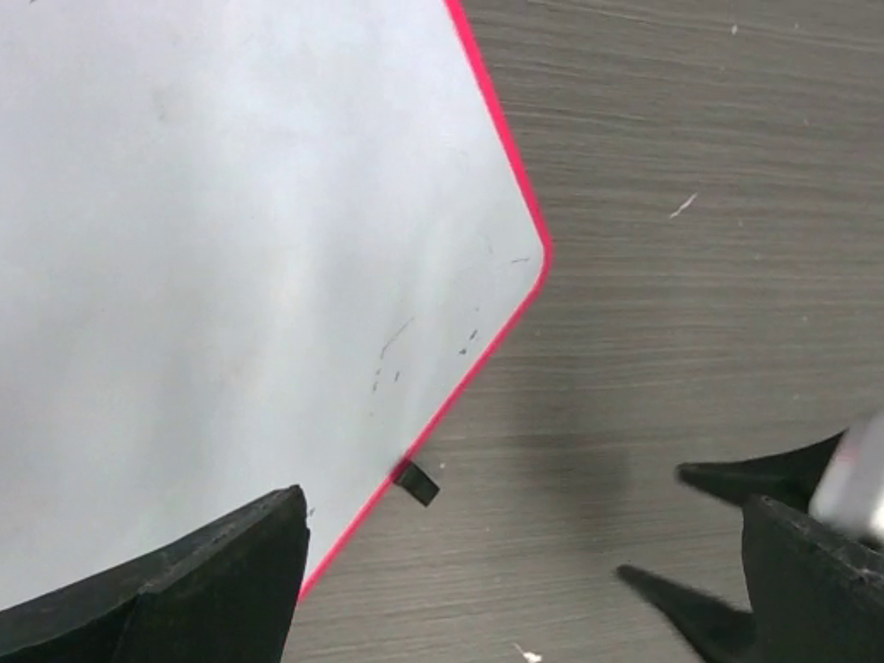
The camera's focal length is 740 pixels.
Suppose the small black clip at <410, 478> was the goal and the gripper had been traveling to the right as the camera sees it. Has it stopped short or overshot?
(A) stopped short (B) overshot
Answer: (B)
If this photo were cropped to just its right half, would most of the whiteboard at <179, 240> survive the crop?
(A) yes (B) no
Answer: (B)
